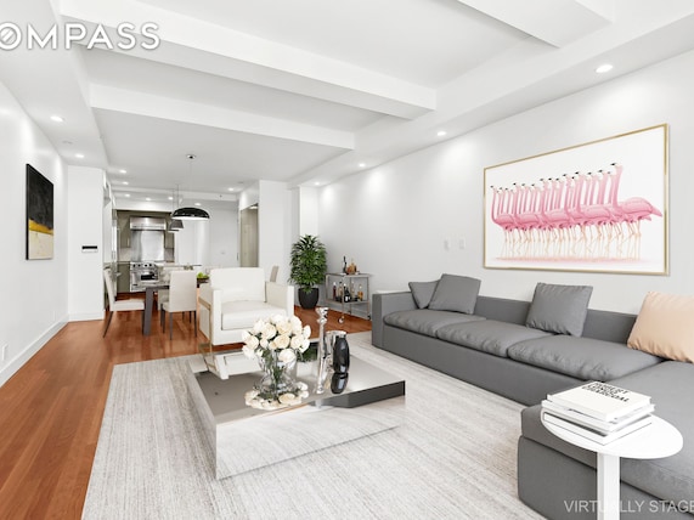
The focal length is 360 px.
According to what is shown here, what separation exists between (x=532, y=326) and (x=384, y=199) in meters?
3.23

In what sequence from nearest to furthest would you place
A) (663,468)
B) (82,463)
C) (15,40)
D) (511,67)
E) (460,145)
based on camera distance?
1. (663,468)
2. (82,463)
3. (15,40)
4. (511,67)
5. (460,145)

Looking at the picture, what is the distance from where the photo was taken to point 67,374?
3.21 metres

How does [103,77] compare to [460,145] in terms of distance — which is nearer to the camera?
[103,77]

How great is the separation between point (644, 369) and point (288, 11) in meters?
3.45

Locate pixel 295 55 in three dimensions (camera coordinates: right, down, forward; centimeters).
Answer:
(-47, -186, 324)

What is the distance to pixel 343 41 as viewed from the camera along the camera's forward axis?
10.4 feet

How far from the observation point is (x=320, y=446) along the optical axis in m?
2.02

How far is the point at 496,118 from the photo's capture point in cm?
401

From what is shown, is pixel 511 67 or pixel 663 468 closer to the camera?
pixel 663 468

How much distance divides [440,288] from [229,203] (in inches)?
322

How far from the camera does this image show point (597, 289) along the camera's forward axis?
10.7 ft

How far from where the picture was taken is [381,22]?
116 inches

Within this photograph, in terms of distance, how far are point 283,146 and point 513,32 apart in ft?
11.0

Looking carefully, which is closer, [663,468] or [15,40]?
[663,468]

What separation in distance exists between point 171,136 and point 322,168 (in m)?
2.62

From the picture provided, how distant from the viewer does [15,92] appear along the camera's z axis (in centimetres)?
320

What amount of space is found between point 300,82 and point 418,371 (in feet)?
9.85

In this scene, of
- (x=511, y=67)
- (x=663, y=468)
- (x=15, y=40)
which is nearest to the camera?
(x=663, y=468)

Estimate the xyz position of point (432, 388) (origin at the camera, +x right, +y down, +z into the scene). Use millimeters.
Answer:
(715, 1087, 3077)

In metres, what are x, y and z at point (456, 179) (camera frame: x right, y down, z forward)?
(1.38, -1.03, 4.63)

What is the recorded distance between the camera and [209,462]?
6.31 ft

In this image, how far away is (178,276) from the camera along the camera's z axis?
15.7ft
